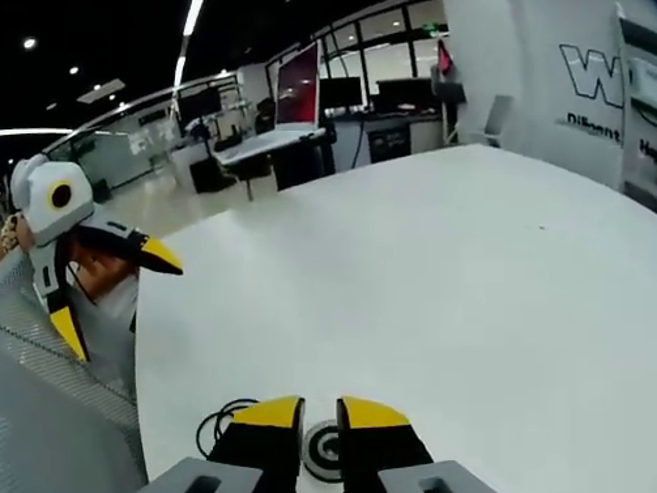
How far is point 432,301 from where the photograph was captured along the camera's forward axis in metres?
0.26

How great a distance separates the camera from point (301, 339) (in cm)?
24.2

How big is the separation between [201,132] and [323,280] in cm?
322.1

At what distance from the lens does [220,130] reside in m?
3.38

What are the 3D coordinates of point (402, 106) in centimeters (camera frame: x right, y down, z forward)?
(65.3, -122.6, 213.5)

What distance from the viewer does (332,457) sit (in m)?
0.13

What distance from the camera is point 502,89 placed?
1.41 metres

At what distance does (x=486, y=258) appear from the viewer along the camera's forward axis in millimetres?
311

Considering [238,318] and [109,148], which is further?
[109,148]

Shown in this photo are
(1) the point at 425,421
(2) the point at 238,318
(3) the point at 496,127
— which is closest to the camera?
(1) the point at 425,421

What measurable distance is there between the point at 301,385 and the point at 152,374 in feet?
0.51

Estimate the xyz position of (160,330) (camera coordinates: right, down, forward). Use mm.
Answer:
(-194, 94, 265)

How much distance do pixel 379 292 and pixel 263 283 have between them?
138 mm

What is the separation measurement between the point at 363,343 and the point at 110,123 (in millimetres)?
5114

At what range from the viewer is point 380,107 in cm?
212.4

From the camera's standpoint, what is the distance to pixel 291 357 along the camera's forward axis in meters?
0.23

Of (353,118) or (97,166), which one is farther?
(97,166)

